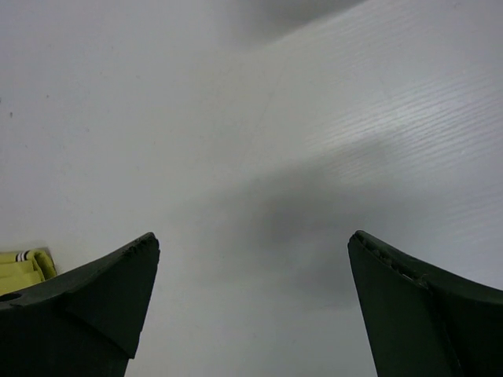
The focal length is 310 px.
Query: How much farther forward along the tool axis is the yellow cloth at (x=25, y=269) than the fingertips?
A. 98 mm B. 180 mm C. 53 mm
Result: A
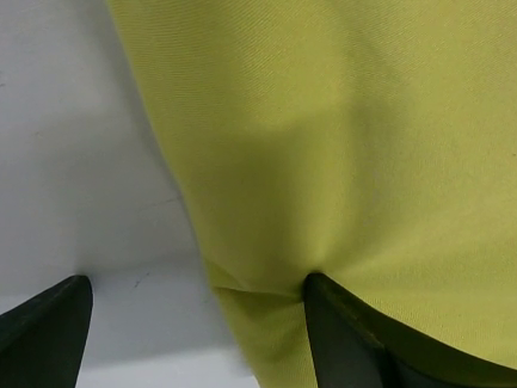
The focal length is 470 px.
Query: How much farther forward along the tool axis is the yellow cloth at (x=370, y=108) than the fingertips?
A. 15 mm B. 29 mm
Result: A
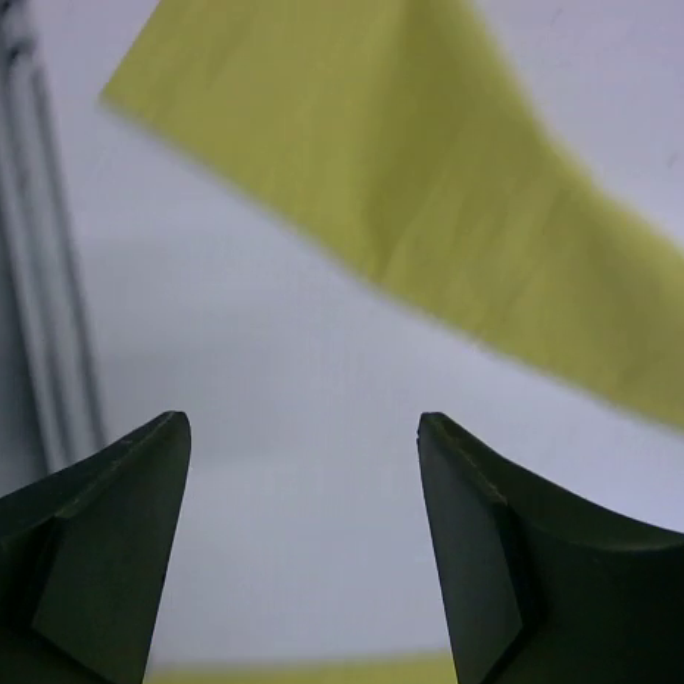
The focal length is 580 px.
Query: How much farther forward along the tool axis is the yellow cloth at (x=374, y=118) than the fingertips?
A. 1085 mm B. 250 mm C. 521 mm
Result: B
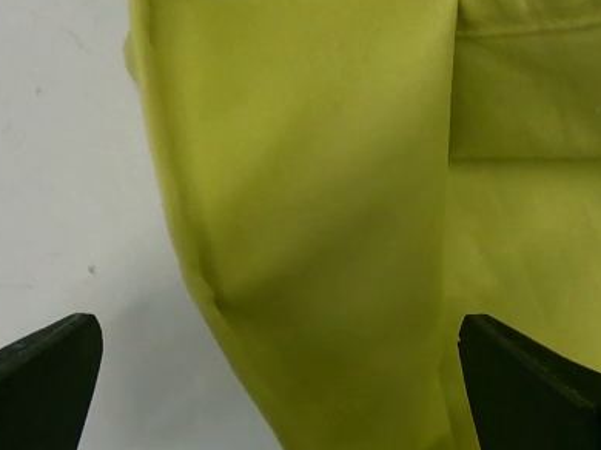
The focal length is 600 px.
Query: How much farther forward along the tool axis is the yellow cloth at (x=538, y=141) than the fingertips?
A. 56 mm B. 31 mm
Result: B
